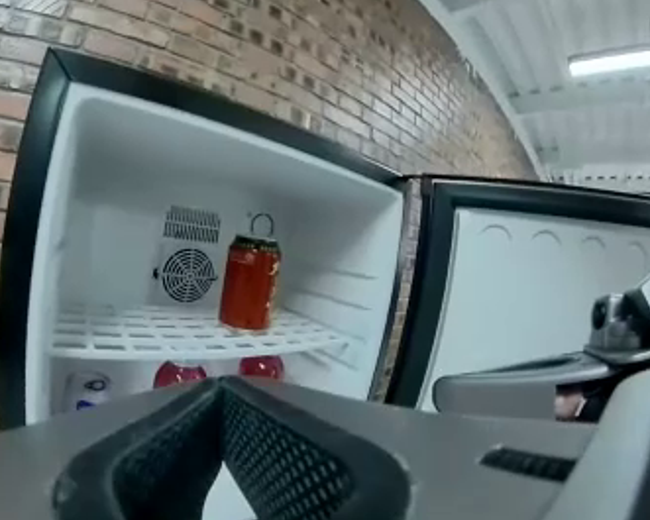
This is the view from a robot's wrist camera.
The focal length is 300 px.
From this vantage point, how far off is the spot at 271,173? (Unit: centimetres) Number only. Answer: 32.4
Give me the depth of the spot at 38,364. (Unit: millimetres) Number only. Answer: 129
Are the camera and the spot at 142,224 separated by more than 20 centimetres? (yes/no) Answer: Yes.
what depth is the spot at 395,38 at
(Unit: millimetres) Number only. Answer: 1140
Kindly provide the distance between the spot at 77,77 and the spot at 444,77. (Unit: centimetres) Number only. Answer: 184.1
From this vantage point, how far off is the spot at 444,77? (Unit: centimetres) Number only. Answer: 151.8
